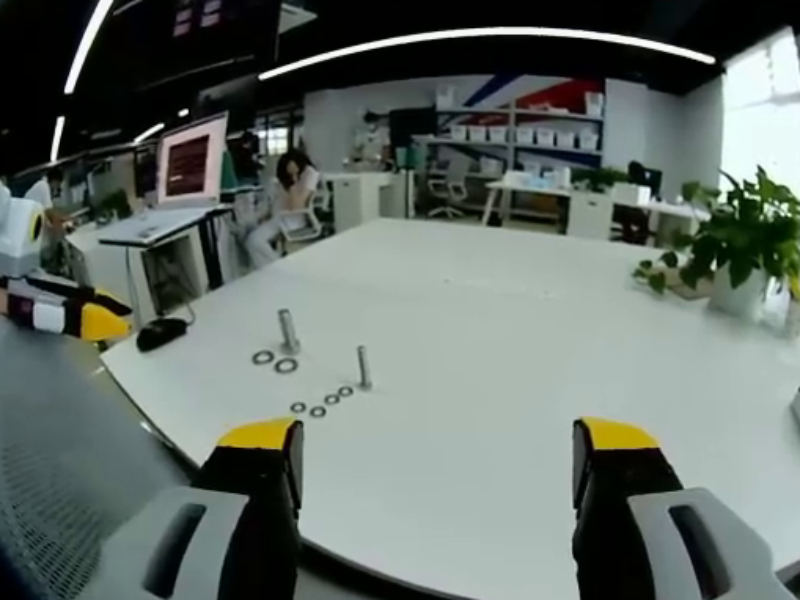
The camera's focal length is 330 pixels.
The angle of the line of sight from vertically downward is 64°.
